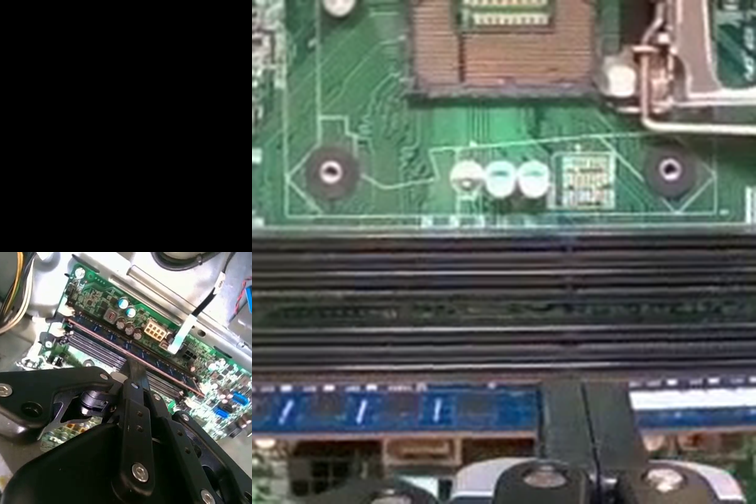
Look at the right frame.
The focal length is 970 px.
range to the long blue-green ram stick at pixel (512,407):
20.2 centimeters
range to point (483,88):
20.7 centimeters
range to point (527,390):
20.8 centimeters
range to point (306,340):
21.5 centimeters
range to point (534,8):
20.7 centimeters
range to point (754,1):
20.8 centimeters
